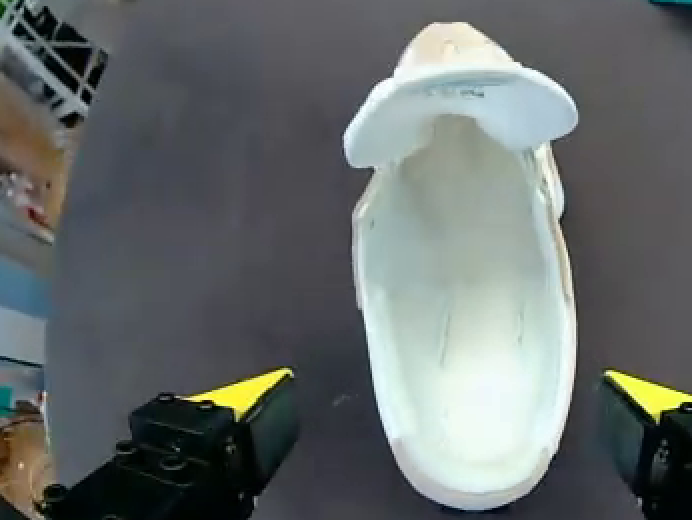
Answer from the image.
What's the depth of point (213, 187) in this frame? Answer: Depth: 33.4 centimetres.
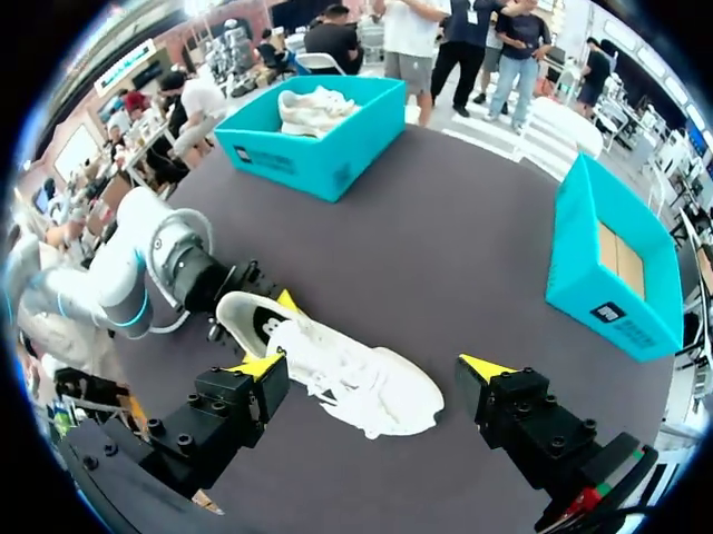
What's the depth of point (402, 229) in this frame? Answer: Depth: 38.4 centimetres.
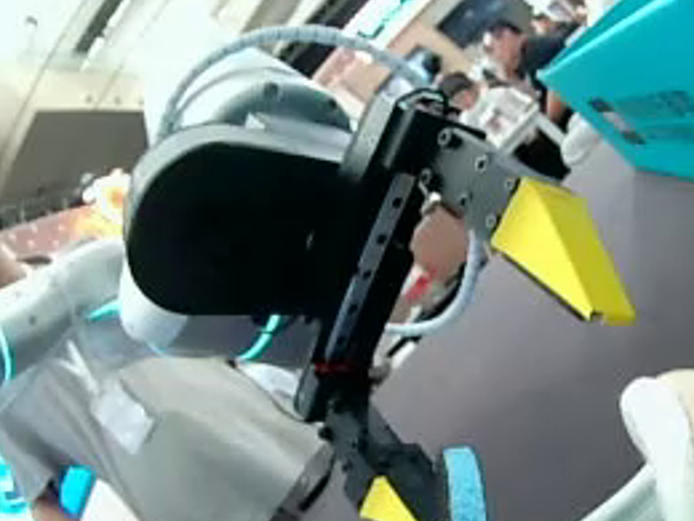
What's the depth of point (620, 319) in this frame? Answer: Depth: 12.1 centimetres.
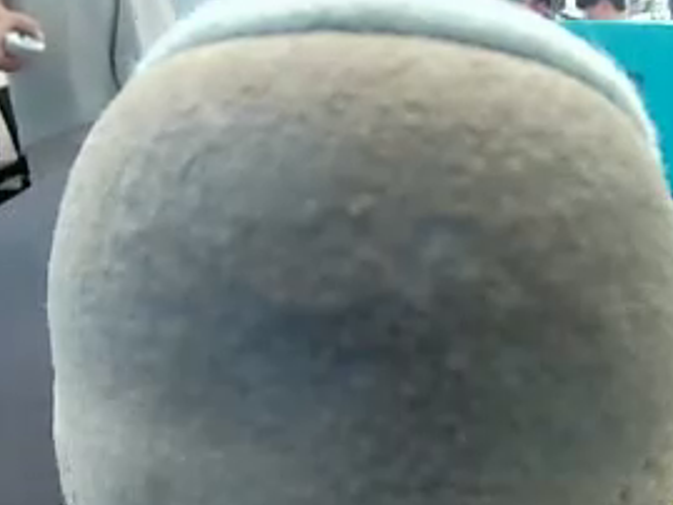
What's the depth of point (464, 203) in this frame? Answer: Depth: 4.3 centimetres.
